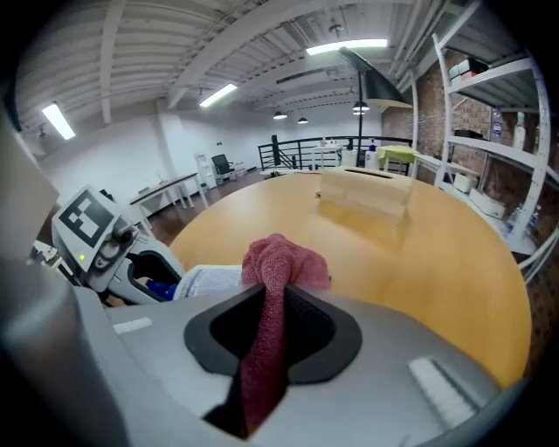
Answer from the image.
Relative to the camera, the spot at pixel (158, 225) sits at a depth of 87.6 inches.
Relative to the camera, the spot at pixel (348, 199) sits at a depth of 12.1 inches.
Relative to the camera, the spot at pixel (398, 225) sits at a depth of 8.6 inches.
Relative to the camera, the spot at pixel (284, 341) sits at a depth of 3.3 inches.
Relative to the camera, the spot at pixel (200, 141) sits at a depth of 131.4 inches.
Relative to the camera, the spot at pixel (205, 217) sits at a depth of 15.6 inches.
